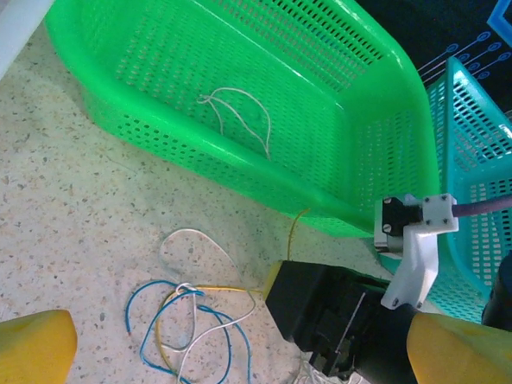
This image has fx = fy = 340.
Input: Picture the gripper moving 30 centimeters forward the way it points: would its fingertips end up past the green basket at (x=336, y=84)? True or false?
Output: False
Input: Does the green basket at (x=336, y=84) have to shift right or left so it's in the horizontal middle of the photo?
Output: left
